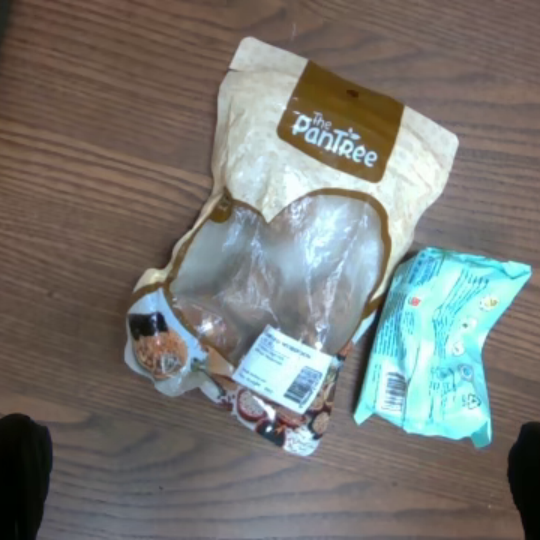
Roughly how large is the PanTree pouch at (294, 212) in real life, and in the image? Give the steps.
Physical size ~ 21.1 cm
Edges: (208, 398), (355, 85)
Apparent size = sqrt((355 - 208)**2 + (398 - 85)**2) = 346 px
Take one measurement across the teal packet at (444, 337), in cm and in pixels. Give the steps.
Physical size ~ 11.2 cm
Edges: (421, 433), (464, 254)
Apparent size = sqrt((464 - 421)**2 + (433 - 254)**2) = 184 px
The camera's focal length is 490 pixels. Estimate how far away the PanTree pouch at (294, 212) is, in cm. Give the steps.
Distance from the camera = focal length * physical size / apparent size = 490 * 21.1 / 346 = 29.9 cm
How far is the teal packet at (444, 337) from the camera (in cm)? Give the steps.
Distance from the camera = focal length * physical size / apparent size = 490 * 11.2 / 184 = 29.8 cm
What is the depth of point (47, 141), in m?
0.302
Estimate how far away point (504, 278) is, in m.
0.286
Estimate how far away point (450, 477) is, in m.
0.319
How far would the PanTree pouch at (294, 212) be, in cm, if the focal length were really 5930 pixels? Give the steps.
Distance from the camera = focal length * physical size / apparent size = 5930 * 21.1 / 346 = 361.6 cm
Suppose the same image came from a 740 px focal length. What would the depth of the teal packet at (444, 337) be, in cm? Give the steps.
Distance from the camera = focal length * physical size / apparent size = 740 * 11.2 / 184 = 45.0 cm
